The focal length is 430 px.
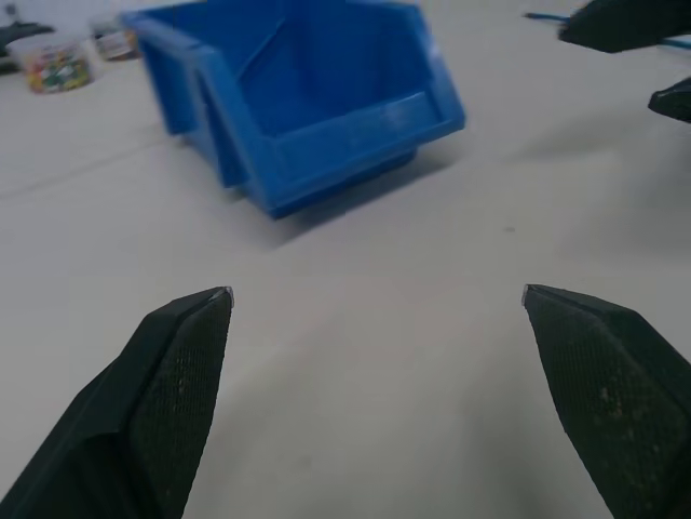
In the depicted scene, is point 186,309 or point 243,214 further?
point 243,214

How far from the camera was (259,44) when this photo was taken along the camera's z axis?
307mm

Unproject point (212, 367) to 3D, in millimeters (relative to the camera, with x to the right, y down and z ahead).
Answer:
(-27, 22, 88)

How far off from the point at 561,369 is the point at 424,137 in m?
0.155

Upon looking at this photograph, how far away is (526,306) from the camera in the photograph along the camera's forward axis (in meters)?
0.101

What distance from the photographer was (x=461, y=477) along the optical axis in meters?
0.105

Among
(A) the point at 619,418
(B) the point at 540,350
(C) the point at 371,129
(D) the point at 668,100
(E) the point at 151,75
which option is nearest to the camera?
(A) the point at 619,418

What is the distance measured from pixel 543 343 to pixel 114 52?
1.840 feet

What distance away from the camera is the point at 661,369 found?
62 mm

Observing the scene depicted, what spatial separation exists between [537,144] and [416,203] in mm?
102

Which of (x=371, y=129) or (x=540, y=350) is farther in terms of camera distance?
(x=371, y=129)

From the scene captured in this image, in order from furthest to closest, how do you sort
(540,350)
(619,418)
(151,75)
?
(151,75) > (540,350) > (619,418)

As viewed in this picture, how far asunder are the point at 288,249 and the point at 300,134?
2.04 inches

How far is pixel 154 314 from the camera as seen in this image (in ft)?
0.256

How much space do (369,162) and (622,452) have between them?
0.159 m

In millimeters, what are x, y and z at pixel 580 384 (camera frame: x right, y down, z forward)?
(44, 23, 78)

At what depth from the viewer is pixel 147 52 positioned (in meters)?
0.258

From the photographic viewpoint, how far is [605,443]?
71 mm

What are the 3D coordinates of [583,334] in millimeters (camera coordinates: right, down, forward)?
(44, 14, 78)

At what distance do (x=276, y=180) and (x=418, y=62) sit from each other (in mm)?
105

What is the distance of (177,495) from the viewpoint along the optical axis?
6.8cm

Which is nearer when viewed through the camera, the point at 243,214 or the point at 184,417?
the point at 184,417

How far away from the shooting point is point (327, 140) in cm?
19.3
